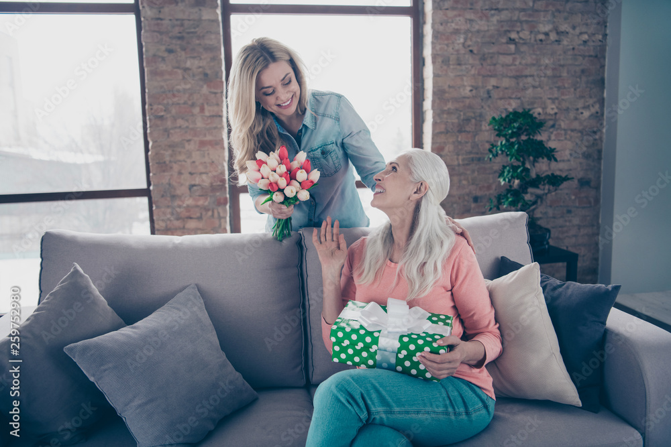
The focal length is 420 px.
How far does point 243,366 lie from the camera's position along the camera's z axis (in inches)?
59.6

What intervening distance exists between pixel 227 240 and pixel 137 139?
6.27 feet

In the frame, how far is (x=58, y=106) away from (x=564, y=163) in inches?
151

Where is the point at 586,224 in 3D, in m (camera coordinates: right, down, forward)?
(2.05, 0.01, 3.41)

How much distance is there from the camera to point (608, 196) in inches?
131

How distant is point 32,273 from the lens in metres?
3.05

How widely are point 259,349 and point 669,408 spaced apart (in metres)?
1.29

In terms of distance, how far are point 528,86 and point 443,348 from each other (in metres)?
2.77

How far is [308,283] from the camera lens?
63.7 inches

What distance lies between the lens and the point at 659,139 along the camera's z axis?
3.26 meters

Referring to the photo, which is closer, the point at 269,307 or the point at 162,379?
the point at 162,379

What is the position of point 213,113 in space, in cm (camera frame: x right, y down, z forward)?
(-87, -78, 298)

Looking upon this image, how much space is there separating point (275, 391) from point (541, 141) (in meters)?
2.47

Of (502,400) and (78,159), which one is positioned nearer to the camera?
(502,400)

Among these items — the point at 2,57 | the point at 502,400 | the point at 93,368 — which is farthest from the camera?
the point at 2,57

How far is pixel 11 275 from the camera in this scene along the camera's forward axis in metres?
3.03

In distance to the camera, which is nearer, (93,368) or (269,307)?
(93,368)

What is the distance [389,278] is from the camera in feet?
4.52

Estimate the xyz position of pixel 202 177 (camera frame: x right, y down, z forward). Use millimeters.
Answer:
(-957, -334, 3018)

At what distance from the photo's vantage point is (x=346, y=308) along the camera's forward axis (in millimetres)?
1284

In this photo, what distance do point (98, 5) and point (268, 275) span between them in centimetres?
259

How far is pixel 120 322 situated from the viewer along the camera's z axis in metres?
1.35

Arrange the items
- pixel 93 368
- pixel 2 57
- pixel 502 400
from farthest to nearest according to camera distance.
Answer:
pixel 2 57 → pixel 502 400 → pixel 93 368
